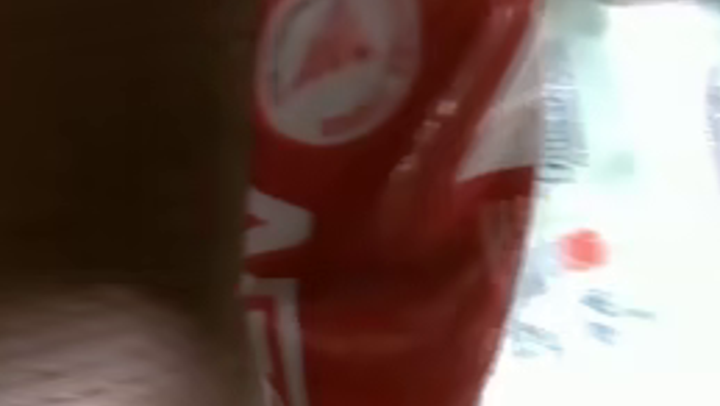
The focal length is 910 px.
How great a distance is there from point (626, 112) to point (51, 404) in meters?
0.09

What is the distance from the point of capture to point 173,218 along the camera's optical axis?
0.403ft

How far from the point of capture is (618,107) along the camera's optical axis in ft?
0.37

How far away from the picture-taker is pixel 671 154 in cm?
11.8

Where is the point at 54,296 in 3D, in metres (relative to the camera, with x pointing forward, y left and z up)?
(0.118, 0.040, -0.012)

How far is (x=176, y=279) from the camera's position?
12.4 centimetres

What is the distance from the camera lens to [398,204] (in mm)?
78

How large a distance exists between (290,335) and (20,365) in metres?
0.06

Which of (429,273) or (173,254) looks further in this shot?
(173,254)

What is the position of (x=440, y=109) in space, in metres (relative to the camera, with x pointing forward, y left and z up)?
(0.080, -0.007, 0.008)

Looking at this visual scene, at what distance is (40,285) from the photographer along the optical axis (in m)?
0.12

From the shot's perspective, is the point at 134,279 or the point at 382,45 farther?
the point at 134,279

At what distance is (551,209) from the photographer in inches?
4.51

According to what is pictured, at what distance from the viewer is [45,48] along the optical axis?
0.11 m

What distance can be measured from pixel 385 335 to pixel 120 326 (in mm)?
58

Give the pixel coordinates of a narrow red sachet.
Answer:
[382,223]

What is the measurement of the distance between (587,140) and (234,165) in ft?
0.16
